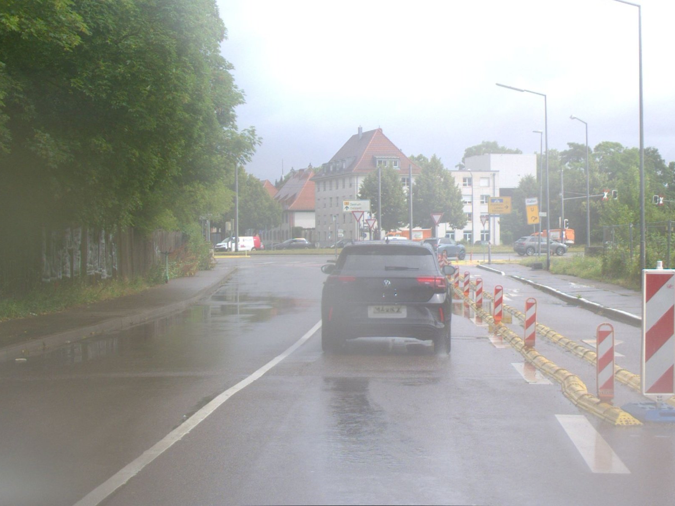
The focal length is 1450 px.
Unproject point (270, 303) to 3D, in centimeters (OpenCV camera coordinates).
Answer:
(-86, 65, 1860)

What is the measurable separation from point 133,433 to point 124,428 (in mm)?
455

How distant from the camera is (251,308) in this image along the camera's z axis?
61.2 feet

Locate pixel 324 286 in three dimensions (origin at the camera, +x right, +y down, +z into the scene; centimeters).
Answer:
(-17, 44, 1868)

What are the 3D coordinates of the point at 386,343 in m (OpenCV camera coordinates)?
(0.64, 1.16, 18.81)

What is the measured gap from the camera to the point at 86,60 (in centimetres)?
2929

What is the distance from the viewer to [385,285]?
61.2 feet

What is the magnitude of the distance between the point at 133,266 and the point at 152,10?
16976mm

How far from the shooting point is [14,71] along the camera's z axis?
2579cm

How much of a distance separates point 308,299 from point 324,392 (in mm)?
1229

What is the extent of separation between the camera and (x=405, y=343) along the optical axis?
61.5 feet

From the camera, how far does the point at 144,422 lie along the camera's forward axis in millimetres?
12006

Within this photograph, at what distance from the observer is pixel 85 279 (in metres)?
36.3

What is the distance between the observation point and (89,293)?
1299 inches

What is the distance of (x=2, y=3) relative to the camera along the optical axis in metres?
22.0

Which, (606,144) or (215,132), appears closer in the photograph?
(606,144)

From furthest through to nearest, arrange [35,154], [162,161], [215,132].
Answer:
[215,132]
[162,161]
[35,154]

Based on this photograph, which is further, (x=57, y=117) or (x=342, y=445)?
(x=57, y=117)

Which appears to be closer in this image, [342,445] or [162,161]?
[342,445]

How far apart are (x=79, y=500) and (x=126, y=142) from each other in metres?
22.8

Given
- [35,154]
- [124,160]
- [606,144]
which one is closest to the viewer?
[606,144]

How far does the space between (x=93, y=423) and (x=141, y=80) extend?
54.1 feet

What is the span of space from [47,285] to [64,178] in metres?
5.33
